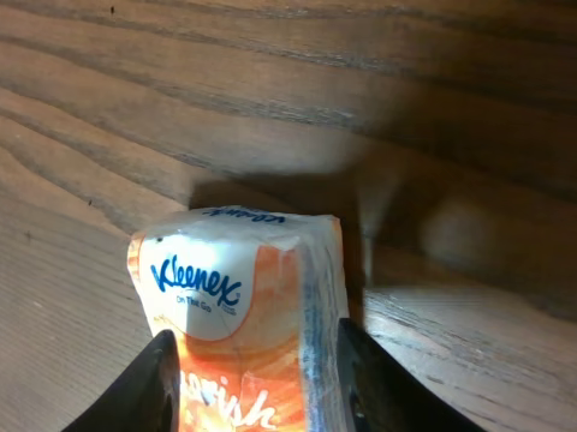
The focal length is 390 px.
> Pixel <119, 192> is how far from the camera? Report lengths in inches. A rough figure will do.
Approx. 5 in
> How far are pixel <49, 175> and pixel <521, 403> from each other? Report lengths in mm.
Approx. 168 mm
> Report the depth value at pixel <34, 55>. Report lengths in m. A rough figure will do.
Approx. 0.13 m
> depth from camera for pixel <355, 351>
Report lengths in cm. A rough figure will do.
Approx. 8 cm
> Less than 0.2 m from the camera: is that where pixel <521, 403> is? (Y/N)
Y
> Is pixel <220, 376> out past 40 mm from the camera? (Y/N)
Y
